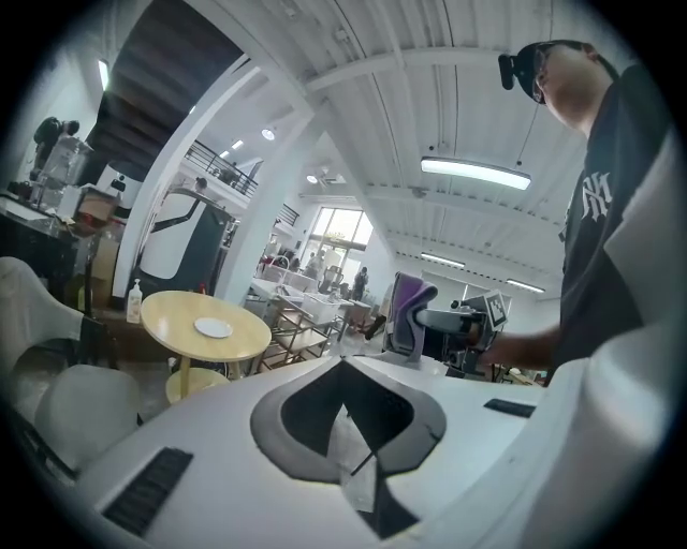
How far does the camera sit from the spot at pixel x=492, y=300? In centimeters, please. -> 21.6 cm
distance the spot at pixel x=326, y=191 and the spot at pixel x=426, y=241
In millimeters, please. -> 3889 mm
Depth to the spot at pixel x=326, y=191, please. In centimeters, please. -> 550.9 cm
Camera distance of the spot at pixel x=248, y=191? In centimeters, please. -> 533.1 cm
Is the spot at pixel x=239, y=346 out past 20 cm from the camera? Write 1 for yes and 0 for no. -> 1
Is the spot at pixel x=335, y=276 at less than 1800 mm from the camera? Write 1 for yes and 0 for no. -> 0
